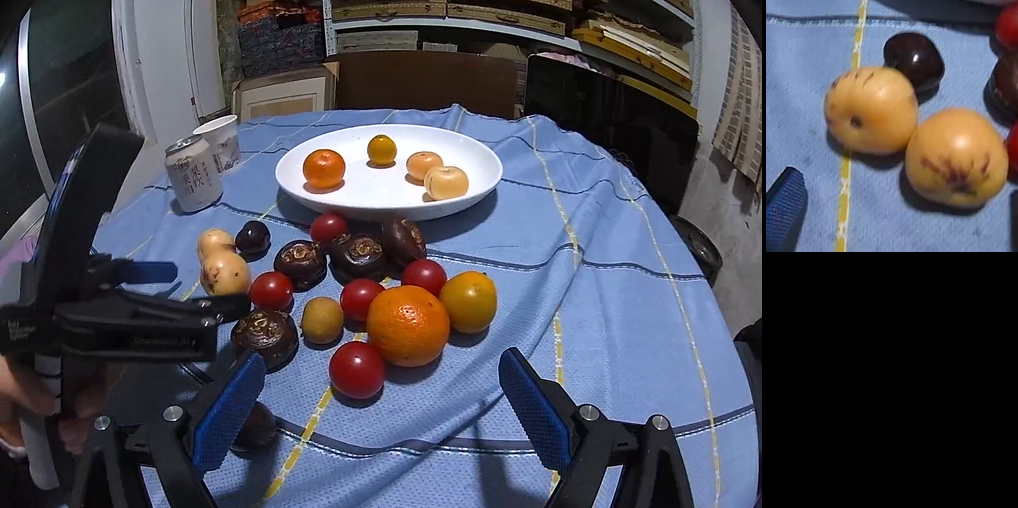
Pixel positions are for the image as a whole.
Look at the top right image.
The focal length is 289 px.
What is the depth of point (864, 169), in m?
0.130
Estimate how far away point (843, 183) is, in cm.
12.6
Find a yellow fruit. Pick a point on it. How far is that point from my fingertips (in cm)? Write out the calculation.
Where the fingertips would meet: pixel (914, 167), depth ≈ 13.1 cm
Yellow fruit: pixel (955, 157), depth ≈ 9.6 cm
Ahead = object depth - fingertip depth = 9.6 - 13.1 = -3.5 cm
Right of the fingertips ≈ 1.4 cm
Down from the fingertips ≈ -1.3 cm
Distance = √(ahead² + right² + down²) = √((-3.5)² + 1.4² + (-1.3)²) = 4.0 cm
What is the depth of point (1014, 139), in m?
0.120
